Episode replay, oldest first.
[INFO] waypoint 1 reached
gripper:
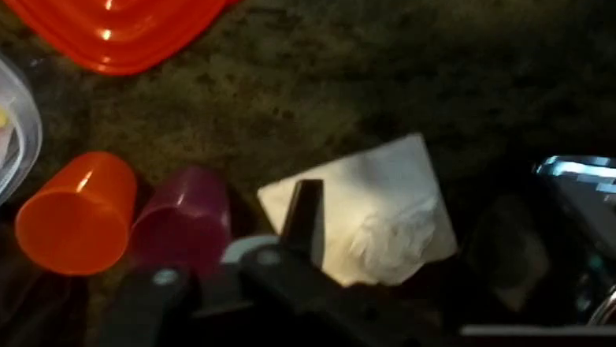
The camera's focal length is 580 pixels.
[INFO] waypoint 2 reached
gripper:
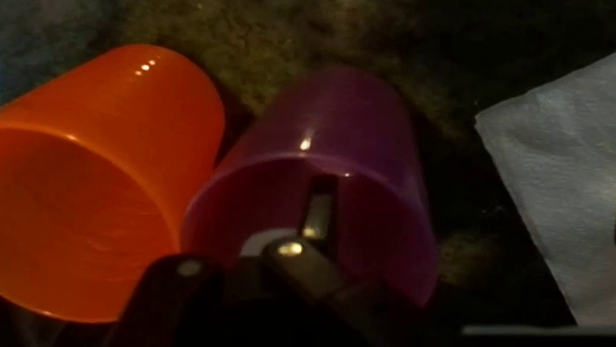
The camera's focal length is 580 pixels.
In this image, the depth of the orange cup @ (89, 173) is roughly 23.2cm.
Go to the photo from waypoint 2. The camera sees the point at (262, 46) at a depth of 22.9cm.
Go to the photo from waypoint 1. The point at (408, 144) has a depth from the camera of 51.6cm.
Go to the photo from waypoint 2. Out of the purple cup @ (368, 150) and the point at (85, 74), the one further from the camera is the point at (85, 74).
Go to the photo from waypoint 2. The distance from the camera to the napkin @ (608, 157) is 22.8cm.
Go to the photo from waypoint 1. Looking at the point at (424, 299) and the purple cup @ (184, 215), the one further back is the point at (424, 299).
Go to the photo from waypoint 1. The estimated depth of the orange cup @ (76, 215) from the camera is 50.2cm.
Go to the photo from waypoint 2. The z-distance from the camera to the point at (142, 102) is 19.0cm.
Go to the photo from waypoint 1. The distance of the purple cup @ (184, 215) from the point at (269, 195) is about 10.7cm.
